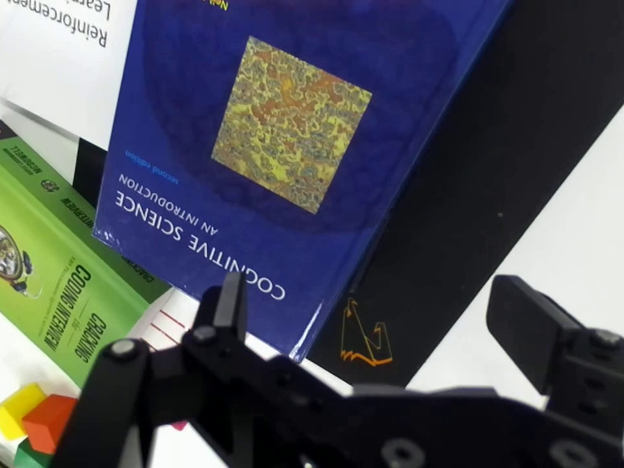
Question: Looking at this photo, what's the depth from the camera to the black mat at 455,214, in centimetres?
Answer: 32.6

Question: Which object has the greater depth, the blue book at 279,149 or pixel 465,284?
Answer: pixel 465,284

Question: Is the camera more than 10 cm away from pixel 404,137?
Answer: Yes.

